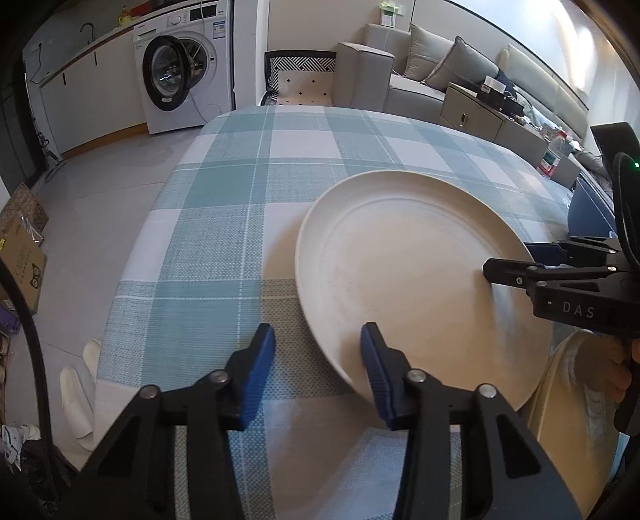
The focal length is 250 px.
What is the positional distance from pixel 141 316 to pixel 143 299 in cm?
1.2

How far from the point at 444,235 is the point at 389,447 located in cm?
16.1

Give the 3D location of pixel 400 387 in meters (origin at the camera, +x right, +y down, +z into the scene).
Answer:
(0.028, 0.041, 0.073)

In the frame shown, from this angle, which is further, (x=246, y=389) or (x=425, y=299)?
(x=425, y=299)

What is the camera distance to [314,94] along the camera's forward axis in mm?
1594

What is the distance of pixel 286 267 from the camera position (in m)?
0.157

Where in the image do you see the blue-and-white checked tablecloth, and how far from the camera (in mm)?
[240,200], 191 mm

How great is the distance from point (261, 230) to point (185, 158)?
155mm

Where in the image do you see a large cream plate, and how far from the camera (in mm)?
(408,276), 158 mm

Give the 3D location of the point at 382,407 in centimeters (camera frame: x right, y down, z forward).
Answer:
(2.2, 4.9, 7.3)

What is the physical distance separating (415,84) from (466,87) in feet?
1.159

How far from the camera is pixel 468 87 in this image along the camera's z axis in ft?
3.344

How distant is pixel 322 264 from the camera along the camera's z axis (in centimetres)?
15.2

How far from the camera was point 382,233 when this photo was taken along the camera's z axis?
0.177 m

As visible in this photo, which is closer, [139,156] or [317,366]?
[317,366]

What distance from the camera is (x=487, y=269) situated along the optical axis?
0.159 metres

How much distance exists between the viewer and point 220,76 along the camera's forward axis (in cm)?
99.0

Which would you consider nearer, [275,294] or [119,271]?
[275,294]

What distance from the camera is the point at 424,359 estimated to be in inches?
4.95
